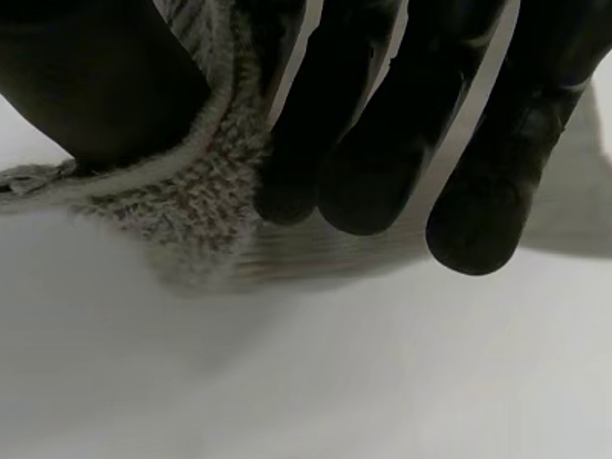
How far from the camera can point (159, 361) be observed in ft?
0.722

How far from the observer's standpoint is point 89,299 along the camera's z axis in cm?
21.1

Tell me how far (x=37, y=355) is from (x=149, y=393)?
1.64 inches

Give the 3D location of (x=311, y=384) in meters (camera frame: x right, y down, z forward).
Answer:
(0.002, 0.066, 0.251)

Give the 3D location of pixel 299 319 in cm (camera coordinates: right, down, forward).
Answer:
(-0.3, 3.8, 25.4)

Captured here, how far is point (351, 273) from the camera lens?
27.3 cm

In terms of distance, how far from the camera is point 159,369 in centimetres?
22.0

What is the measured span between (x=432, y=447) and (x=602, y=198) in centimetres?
20.5

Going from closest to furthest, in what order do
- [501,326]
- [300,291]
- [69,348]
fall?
[69,348] < [300,291] < [501,326]

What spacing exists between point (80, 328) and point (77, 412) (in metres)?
0.029

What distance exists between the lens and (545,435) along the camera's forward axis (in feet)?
1.046

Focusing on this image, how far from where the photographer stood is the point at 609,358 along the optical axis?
35.8 cm

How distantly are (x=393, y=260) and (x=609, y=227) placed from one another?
17.7 cm

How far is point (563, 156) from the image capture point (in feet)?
1.220

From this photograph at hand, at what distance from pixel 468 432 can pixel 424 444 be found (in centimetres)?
2.9

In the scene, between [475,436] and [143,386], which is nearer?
[143,386]

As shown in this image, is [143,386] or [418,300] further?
[418,300]

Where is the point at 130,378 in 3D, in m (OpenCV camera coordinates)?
(-0.064, 0.054, 0.214)

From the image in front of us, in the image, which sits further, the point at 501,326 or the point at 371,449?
the point at 501,326

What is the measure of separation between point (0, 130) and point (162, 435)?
123 mm

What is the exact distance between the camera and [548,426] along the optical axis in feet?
1.055

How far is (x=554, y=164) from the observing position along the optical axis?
0.366 metres

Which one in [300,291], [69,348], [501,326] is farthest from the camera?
[501,326]
